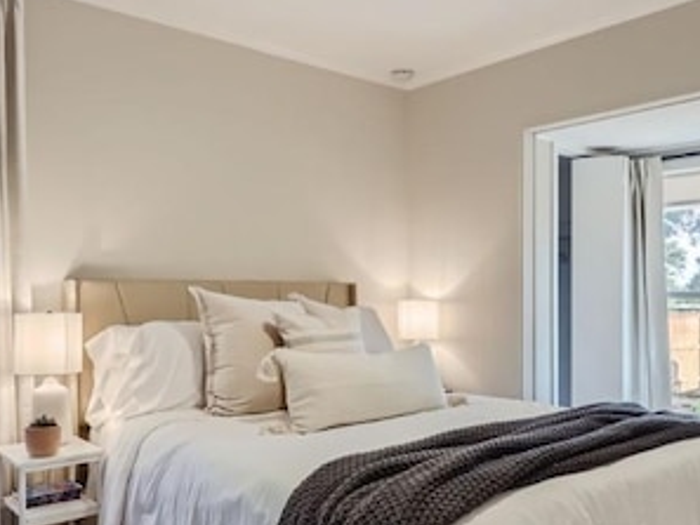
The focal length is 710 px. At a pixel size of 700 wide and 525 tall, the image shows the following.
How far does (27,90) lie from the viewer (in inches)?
121

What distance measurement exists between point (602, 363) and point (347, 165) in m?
2.14

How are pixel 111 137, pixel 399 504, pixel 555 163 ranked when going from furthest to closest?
pixel 555 163, pixel 111 137, pixel 399 504

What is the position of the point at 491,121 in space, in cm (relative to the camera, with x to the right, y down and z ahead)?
(82, -81, 414)

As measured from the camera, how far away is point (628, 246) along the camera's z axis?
4.79 m

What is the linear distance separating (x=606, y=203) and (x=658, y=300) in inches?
30.0

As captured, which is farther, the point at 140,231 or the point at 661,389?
the point at 661,389

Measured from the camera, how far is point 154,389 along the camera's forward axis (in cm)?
286

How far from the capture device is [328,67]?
13.9ft

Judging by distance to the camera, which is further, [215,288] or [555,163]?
[555,163]

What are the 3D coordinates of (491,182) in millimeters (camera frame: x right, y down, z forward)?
(820, -458, 4145)

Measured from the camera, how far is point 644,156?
489 centimetres

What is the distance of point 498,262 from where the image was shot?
411 centimetres

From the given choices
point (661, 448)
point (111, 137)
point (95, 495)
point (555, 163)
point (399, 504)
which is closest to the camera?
point (399, 504)

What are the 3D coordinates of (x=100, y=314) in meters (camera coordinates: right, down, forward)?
(-1.10, 0.23, 3.12)

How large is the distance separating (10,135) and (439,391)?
207 centimetres

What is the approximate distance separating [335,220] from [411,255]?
2.13 ft

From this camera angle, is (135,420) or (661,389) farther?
(661,389)

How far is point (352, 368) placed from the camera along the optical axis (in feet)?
9.07

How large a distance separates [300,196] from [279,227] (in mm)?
245

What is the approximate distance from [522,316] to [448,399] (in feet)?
3.24

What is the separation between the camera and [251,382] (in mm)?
2849

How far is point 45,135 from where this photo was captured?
10.2ft
